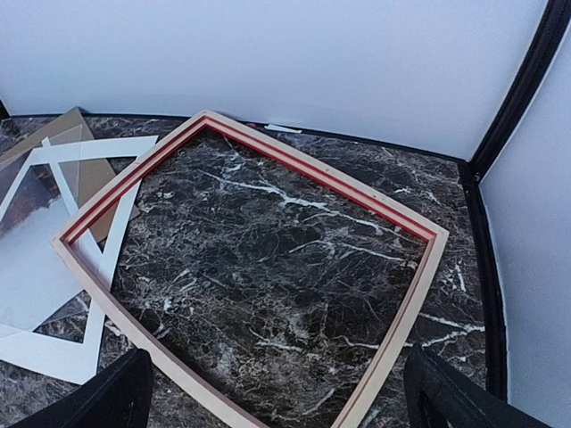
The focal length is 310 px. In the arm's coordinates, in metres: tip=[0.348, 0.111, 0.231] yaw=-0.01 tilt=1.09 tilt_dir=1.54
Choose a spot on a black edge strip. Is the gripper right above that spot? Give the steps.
Black edge strip: at (492, 303)
Going straight down, the gripper lands at: (272, 397)
Offset right in the image ~ 0.306 m
Offset up in the image ~ 0.090 m
Image right, in the arm's axes = (cos(yaw), sin(yaw)) = (cos(-0.01), sin(-0.01)) = (1.000, -0.010)
Image up, in the arm's axes = (-sin(yaw), cos(yaw)) = (0.010, 1.000)
Move = offset right * image right + offset up * image up = 0.306 * (1.000, -0.010) + 0.090 * (0.010, 1.000) = (0.307, 0.087) m
New position = tip + move = (0.348, 0.111) + (0.307, 0.087) = (0.655, 0.198) m
Length of the move = sqrt(0.307**2 + 0.087**2) = 0.319 m
Lined up (within 0.02 m)? 0.319 >= 0.02, so no
